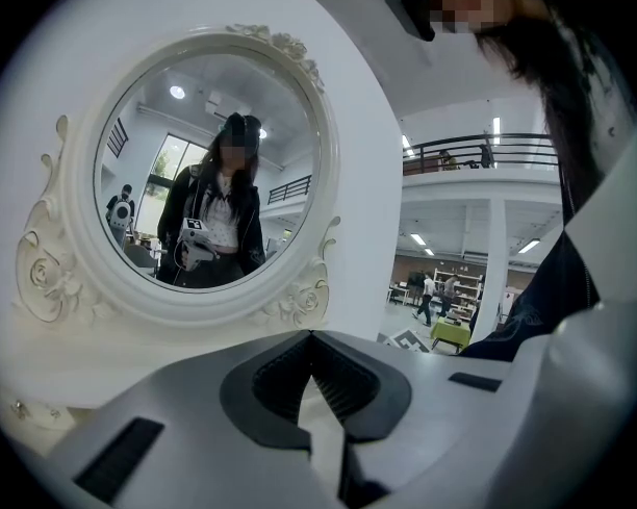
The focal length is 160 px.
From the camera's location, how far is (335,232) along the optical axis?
43.1 centimetres

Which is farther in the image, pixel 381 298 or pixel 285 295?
pixel 381 298

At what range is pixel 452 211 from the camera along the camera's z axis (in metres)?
2.616

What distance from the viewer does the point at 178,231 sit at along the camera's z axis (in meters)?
0.217

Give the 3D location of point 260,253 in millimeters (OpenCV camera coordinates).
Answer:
(-118, -2, 310)

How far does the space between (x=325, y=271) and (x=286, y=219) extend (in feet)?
0.546

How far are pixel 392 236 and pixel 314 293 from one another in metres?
0.630

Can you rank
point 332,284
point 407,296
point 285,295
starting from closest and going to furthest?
point 285,295 < point 332,284 < point 407,296

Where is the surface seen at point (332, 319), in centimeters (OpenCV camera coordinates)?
(4.5, 20.5, 47.6)

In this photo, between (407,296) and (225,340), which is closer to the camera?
(225,340)

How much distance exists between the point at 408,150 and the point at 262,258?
3.981 metres

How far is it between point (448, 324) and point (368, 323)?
2742 mm

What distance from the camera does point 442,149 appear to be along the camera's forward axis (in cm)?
242.5

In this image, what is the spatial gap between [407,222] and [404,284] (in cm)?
264.9

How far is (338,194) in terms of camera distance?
0.424 meters

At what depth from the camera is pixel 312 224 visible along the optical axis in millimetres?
367

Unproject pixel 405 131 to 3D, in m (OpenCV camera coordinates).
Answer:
(2.727, -3.833, 3.792)

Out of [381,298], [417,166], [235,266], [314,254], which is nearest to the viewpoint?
[235,266]

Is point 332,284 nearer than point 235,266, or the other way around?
point 235,266

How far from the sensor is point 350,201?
46.7cm

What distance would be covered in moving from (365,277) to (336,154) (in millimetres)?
453

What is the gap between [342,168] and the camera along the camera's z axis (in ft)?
1.394

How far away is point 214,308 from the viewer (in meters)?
0.229
